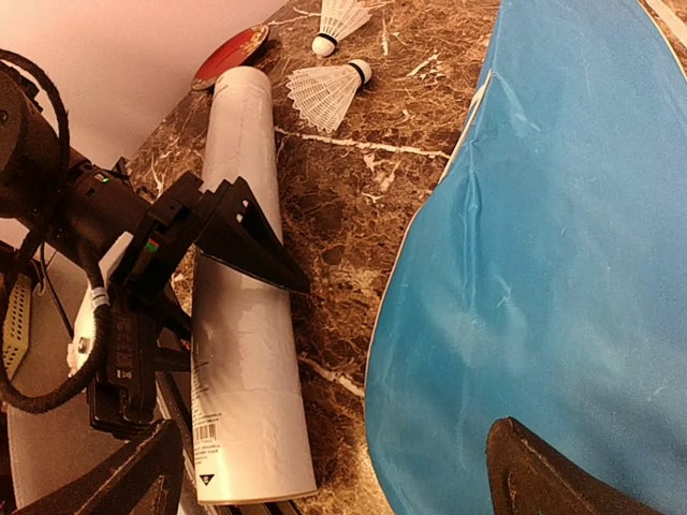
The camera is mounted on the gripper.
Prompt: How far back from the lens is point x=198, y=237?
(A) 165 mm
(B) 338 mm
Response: (A) 165 mm

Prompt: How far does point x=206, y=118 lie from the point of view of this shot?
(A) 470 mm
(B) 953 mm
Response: (A) 470 mm

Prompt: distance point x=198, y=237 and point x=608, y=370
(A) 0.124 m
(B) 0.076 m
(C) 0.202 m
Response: (C) 0.202 m

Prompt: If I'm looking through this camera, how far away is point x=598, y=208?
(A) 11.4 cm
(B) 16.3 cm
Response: (B) 16.3 cm

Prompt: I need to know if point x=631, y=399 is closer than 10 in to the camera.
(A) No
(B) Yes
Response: (B) Yes

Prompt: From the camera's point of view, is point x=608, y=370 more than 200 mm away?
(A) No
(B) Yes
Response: (A) No

